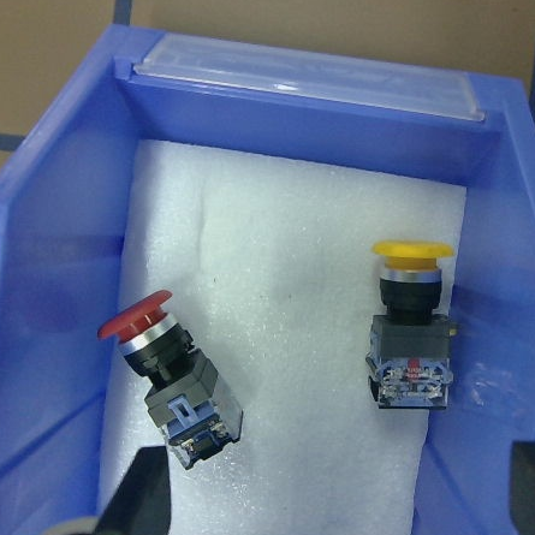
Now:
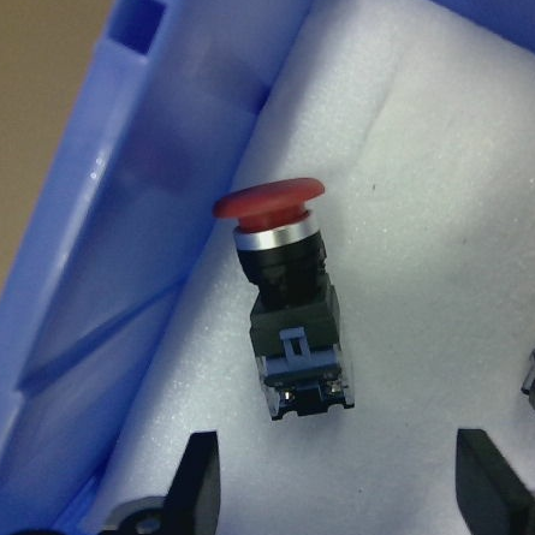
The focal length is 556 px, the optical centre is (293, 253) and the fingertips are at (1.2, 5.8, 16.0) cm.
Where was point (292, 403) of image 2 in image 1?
[197, 453]
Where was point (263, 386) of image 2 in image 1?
[170, 447]
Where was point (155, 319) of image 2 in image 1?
[89, 424]
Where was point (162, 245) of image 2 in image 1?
[67, 370]
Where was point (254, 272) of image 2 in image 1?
[139, 368]
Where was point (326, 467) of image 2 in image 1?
[252, 496]
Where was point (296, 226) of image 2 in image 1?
[158, 326]
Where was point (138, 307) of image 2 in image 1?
[65, 418]
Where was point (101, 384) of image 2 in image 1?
[52, 478]
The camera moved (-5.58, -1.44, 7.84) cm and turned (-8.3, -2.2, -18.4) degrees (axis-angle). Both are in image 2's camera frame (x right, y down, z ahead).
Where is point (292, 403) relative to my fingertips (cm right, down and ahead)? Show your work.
Same point in image 1: (197, 453)
Lens distortion: small
With the camera's turn undone = (197, 453) rotated by (8.3, 2.2, 18.4) degrees = (178, 331)
Parallax in x = 178 − 292 = -114 px
Pixels from centre = 178 − 293 = -115 px
Depth = (focal length × move right − pixels from centre × move ahead) ÷ parallax = (556 × (-5.58) − (-115) × 7.84) ÷ (-114) = (-3102.48 − (-901.6)) ÷ (-114) = -2200.88 ÷ (-114) = 19.3 cm
Right of the camera = (x − centre x) × depth ÷ focal length = (292 − 293) × 19.3 ÷ 556 = 0.0 cm
Down from the camera = (y − centre y) × depth ÷ focal length = (403 − 253) × 19.3 ÷ 556 = 5.2 cm
Offset = (right, down, depth) − fingertips = (0.0, 5.2, 19.3) − (1.2, 5.8, 16.0) = (-1.2, -0.6, 3.3) cm
Would the fingertips close on that exact spot? no
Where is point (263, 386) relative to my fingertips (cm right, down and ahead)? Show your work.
Same point in image 1: (170, 447)
Lens distortion: small
With the camera's turn undone = (170, 447) rotated by (8.3, 2.2, 18.4) degrees = (156, 318)
Parallax in x = 156 − 263 = -107 px
Pixels from centre = 156 − 293 = -137 px
Depth = (focal length × move right − pixels from centre × move ahead) ÷ parallax = (556 × (-5.58) − (-137) × 7.84) ÷ (-107) = (-3102.48 − (-1074.08)) ÷ (-107) = -2028.4 ÷ (-107) = 19.0 cm
Right of the camera = (x − centre x) × depth ÷ focal length = (263 − 293) × 19.0 ÷ 556 = -1.0 cm
Down from the camera = (y − centre y) × depth ÷ focal length = (386 − 253) × 19.0 ÷ 556 = 4.5 cm
Offset = (right, down, depth) − fingertips = (-1.0, 4.5, 19.0) − (1.2, 5.8, 16.0) = (-2.2, -1.3, 3.0) cm
Would the fingertips close on that exact spot? no
